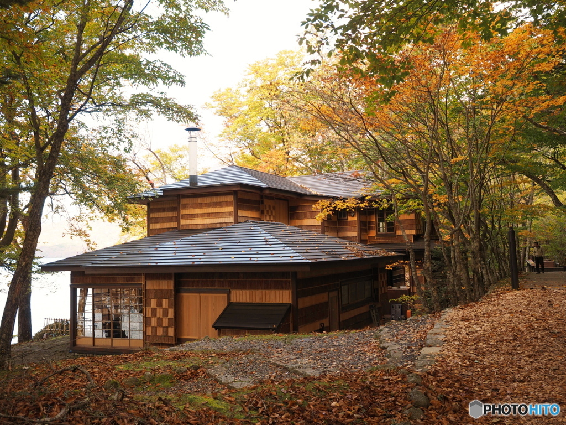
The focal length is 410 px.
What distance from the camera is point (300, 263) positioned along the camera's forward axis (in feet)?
36.4

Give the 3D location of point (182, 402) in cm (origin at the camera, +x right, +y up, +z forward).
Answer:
(-112, -210, 455)

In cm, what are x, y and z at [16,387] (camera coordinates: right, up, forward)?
(-300, -197, 462)

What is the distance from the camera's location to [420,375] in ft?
17.1

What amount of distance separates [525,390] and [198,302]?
10.1m

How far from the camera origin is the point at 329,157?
2831 cm

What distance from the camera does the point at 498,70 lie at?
9.84m

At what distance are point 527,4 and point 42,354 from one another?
58.9ft

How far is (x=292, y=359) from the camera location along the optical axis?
6.99m

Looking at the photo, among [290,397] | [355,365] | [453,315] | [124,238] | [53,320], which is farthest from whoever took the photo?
[124,238]

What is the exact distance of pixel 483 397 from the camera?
4551 millimetres

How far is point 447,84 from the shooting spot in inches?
399

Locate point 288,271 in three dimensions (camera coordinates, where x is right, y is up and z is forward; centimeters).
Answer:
(17, -168, 1166)

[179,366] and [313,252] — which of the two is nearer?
[179,366]

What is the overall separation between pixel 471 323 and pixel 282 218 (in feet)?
46.0

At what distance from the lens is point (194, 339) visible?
12.9 m

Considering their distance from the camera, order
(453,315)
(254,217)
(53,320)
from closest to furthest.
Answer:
(453,315), (254,217), (53,320)

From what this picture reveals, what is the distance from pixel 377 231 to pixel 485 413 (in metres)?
20.1

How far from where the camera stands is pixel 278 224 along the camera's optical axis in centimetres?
1705

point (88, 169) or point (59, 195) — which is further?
point (59, 195)

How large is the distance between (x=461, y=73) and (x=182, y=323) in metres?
10.8

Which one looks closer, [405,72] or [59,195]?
[405,72]

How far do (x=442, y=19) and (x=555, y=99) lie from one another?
4.67m
